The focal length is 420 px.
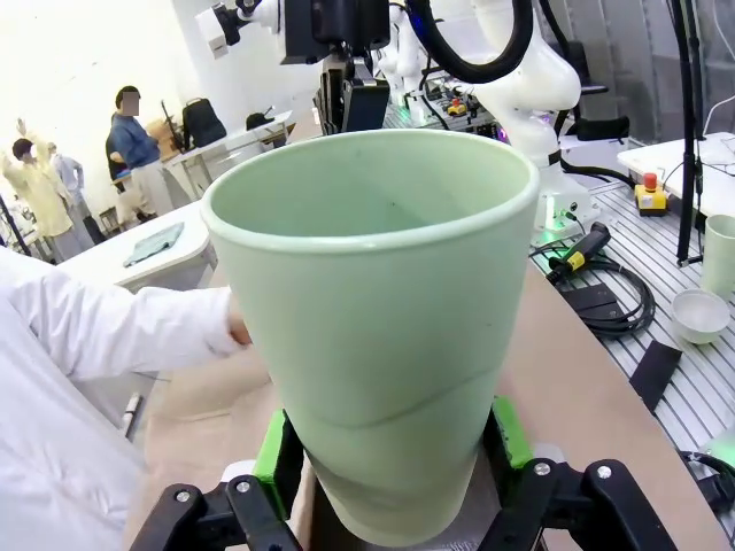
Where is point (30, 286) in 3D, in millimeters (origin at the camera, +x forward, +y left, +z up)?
(413, 433, -6)

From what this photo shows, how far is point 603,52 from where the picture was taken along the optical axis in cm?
300.4

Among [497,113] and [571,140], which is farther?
[571,140]

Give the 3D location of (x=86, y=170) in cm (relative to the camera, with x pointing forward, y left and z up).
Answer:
(474.6, 388.5, 155.2)

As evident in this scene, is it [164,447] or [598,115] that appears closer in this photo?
[164,447]

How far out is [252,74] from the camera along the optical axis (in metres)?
4.377

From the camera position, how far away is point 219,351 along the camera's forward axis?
19.58 inches

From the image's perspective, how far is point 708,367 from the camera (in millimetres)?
485

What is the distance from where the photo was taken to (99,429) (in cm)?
45.7

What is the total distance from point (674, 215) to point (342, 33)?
0.982 metres

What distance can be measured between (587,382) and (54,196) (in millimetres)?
3745

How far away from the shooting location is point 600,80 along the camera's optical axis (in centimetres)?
324.7

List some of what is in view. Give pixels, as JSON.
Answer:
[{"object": "pale green tumbler", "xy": [380, 320]}]

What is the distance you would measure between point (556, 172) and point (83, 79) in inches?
227.49

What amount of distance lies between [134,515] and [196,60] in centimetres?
435.9

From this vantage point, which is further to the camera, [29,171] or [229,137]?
[229,137]

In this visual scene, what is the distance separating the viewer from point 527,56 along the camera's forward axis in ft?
2.375

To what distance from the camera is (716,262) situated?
1.721 feet
